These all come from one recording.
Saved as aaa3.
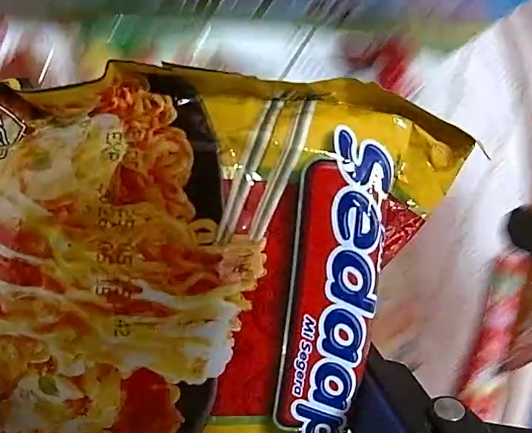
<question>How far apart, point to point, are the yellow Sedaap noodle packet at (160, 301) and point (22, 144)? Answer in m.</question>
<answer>Approx. 0.039 m.</answer>
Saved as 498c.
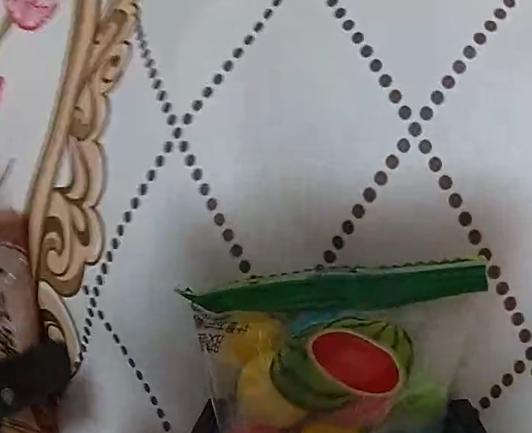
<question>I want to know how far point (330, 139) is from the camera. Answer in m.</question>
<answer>Approx. 0.100 m.</answer>
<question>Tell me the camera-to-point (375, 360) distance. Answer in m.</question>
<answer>Approx. 0.087 m.</answer>
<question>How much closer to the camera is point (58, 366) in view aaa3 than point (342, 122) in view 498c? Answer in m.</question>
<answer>0.022 m.</answer>
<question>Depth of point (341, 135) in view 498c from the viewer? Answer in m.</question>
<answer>Approx. 0.099 m.</answer>
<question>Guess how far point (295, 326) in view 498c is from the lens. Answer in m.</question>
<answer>Approx. 0.092 m.</answer>
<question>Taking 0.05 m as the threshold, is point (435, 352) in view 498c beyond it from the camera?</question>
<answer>Yes.</answer>
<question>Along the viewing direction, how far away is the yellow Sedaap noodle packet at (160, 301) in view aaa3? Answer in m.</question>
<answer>Approx. 0.081 m.</answer>
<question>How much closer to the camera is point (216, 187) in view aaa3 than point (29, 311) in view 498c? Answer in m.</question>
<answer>0.054 m.</answer>
